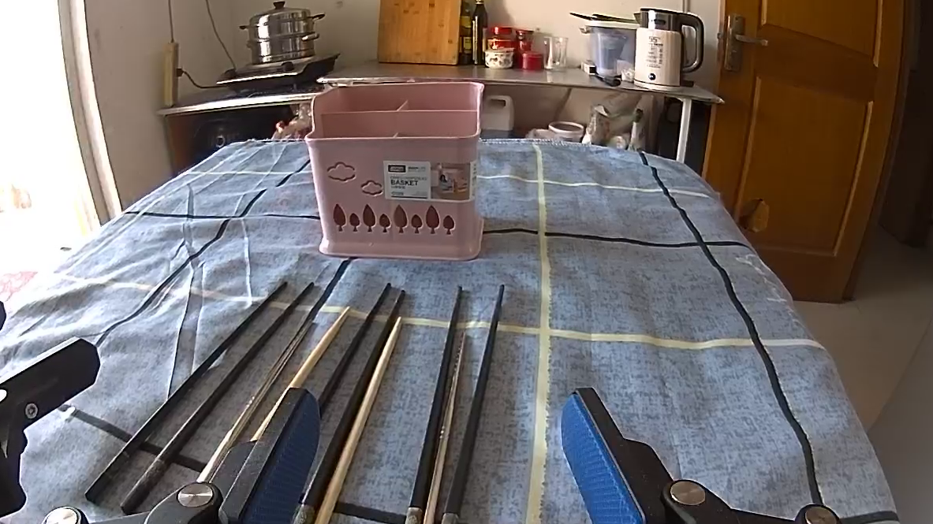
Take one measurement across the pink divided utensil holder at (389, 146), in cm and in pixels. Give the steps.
Actual span: about 13.8 cm
Edges: (312, 170), (475, 170)
Span in pixels = 475 - 312 = 163 px
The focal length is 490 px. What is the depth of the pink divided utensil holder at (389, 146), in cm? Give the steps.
Depth = focal length * actual span / span in pixels = 490 * 13.8 / 163 = 41.5 cm
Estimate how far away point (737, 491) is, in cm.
19.6
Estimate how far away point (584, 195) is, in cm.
54.3
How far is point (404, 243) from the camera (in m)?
0.423
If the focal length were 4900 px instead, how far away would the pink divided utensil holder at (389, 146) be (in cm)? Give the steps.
Depth = focal length * actual span / span in pixels = 4900 * 13.8 / 163 = 414.8 cm
